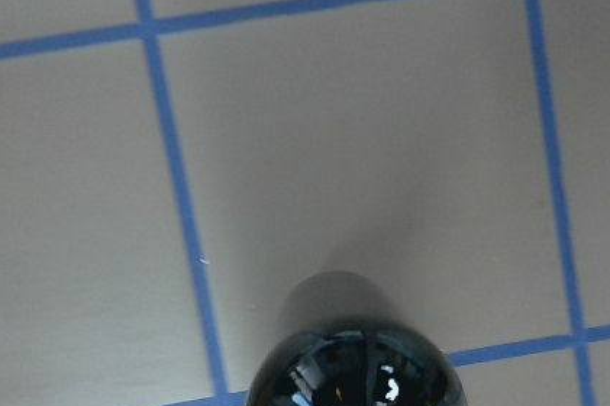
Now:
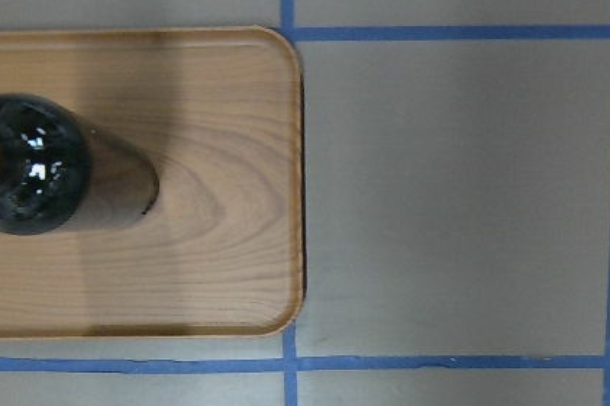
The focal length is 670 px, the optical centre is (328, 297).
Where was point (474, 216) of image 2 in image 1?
[27, 265]
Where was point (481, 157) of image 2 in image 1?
[20, 196]
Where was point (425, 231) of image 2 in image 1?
out of view
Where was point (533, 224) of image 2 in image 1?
[98, 262]
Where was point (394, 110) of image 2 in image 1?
out of view
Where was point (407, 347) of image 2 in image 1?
out of view
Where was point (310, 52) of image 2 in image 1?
out of view
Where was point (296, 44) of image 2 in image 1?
out of view
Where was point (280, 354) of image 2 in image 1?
out of view
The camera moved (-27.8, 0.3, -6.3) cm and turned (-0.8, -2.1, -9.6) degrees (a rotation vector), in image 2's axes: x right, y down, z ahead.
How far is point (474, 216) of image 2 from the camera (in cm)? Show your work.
Match in image 1: (27, 265)
Lens distortion: small
Corrected for the turn = (27, 265) rotated by (0.8, 2.1, 9.6) degrees = (66, 209)
Shift in x = 66 - 474 = -408 px
Pixels from centre = 66 - 328 = -262 px
Depth = (focal length * move right - pixels from centre * move ahead) / shift = (670 * (-27.8) - (-262) * (-6.3)) / (-408) = (-18626 - 1650.6) / (-408) = -20276.6 / (-408) = 49.7 cm
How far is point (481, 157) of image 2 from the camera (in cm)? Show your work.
Match in image 1: (20, 196)
Lens distortion: small
Corrected for the turn = (20, 196) rotated by (0.8, 2.1, 9.6) degrees = (70, 141)
Shift in x = 70 - 481 = -411 px
Pixels from centre = 70 - 328 = -258 px
Depth = (focal length * move right - pixels from centre * move ahead) / shift = (670 * (-27.8) - (-258) * (-6.3)) / (-411) = (-18626 - 1625.4) / (-411) = -20251.4 / (-411) = 49.3 cm
